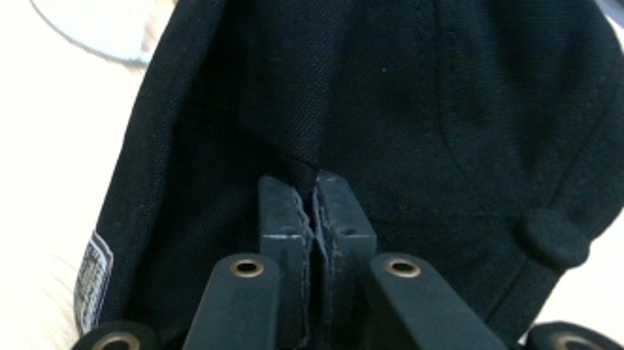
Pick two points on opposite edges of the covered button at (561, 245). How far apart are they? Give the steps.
Real span ≈ 2.8 cm
Opposite edges: (522, 217), (583, 261)
Span in pixels = √((583 − 522)² + (261 − 217)²) = 75 px
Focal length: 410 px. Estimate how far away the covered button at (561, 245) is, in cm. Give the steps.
Distance from the camera = focal length × real span ÷ span in pixels = 410 × 2.8 ÷ 75 = 15.3 cm
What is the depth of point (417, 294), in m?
0.065
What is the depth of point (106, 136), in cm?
19.3
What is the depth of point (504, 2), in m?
0.137
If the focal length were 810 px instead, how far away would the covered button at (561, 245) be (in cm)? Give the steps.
Distance from the camera = focal length × real span ÷ span in pixels = 810 × 2.8 ÷ 75 = 30.2 cm
